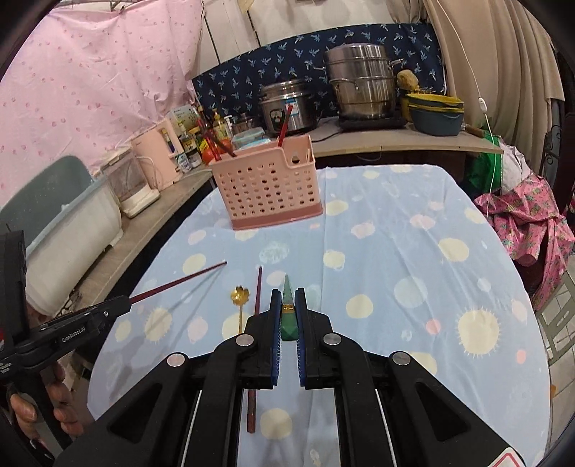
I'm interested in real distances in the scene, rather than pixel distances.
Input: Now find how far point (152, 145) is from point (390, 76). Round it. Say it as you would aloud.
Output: Ninety-three centimetres
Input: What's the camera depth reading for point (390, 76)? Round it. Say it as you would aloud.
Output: Sixty-two centimetres
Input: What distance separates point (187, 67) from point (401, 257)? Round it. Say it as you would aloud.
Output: One hundred forty-four centimetres
